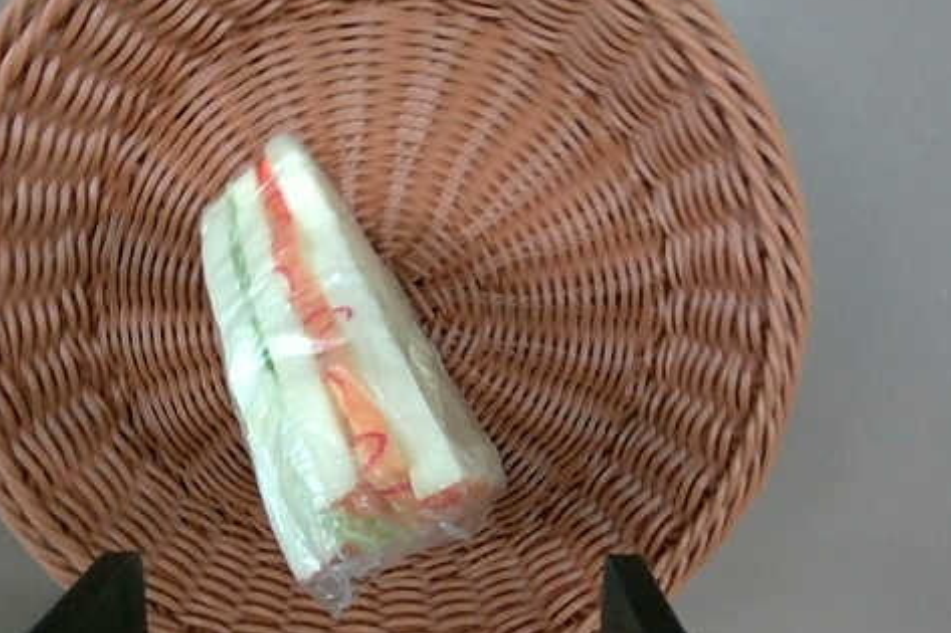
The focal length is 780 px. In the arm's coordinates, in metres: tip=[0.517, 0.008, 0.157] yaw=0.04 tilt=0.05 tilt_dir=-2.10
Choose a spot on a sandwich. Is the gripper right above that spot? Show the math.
Sandwich: at (338, 388)
Spot straight below the gripper: (390, 507)
Offset right in the picture ≈ -0.015 m
Offset up in the picture ≈ 0.024 m
Picture right, in the arm's axes = (cos(yaw), sin(yaw)) = (cos(0.04), sin(0.04)) = (0.999, 0.040)
Picture up, in the arm's axes = (-sin(yaw), cos(yaw)) = (-0.040, 0.999)
Move = offset right × picture right + offset up × picture up = -0.015 × (0.999, 0.040) + 0.024 × (-0.040, 0.999) = (-0.016, 0.023) m
Target = tip + move = (0.517, 0.008) + (-0.016, 0.023) = (0.501, 0.031) m
Distance to move = √((-0.016)² + 0.023²) = 0.028 m
Lined up (within 0.02 m)? 0.028 ≥ 0.02, so no
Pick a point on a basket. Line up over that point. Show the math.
Basket: at (656, 125)
Spot straight below the gripper: (390, 507)
Offset right in the picture ≈ 0.085 m
Offset up in the picture ≈ 0.093 m
Picture right, in the arm's axes = (cos(yaw), sin(yaw)) = (cos(0.04), sin(0.04)) = (0.999, 0.040)
Picture up, in the arm's axes = (-sin(yaw), cos(yaw)) = (-0.040, 0.999)
Move = offset right × picture right + offset up × picture up = 0.085 × (0.999, 0.040) + 0.093 × (-0.040, 0.999) = (0.081, 0.096) m
Target = tip + move = (0.517, 0.008) + (0.081, 0.096) = (0.598, 0.104) m
Distance to move = √(0.081² + 0.096²) = 0.126 m
Lined up to begin with (within 0.02 m)? 0.126 ≥ 0.02, so no
